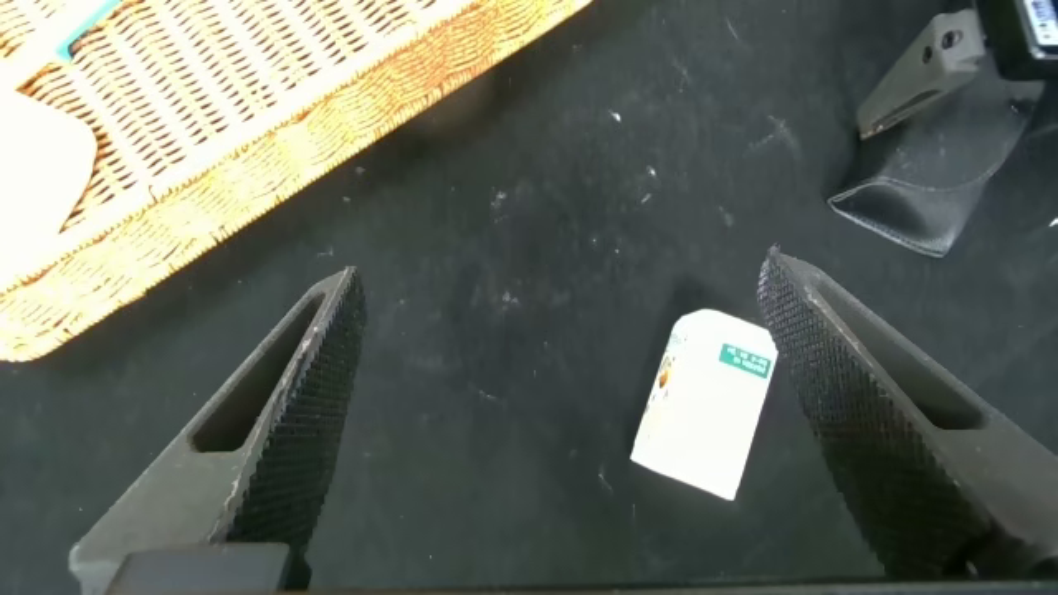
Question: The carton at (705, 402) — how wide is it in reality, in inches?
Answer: Looks like 2.0 inches.

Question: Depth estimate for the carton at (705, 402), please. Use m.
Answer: 0.240 metres.

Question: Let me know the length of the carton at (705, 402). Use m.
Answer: Looks like 0.078 metres.

